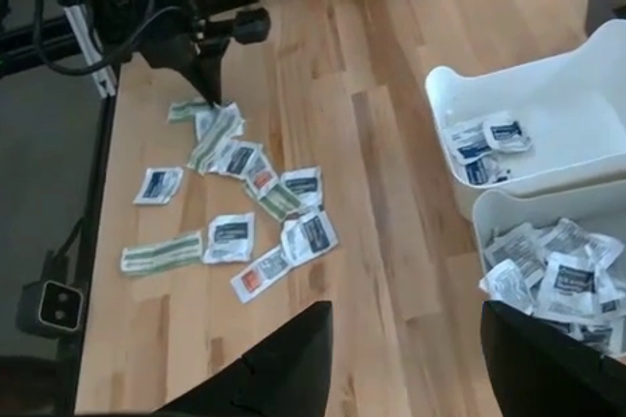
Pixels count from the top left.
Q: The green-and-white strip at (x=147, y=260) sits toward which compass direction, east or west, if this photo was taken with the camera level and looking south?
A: east
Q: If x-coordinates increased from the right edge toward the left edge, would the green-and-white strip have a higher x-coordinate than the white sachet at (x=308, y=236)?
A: yes
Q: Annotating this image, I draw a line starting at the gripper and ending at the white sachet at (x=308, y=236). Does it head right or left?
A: left
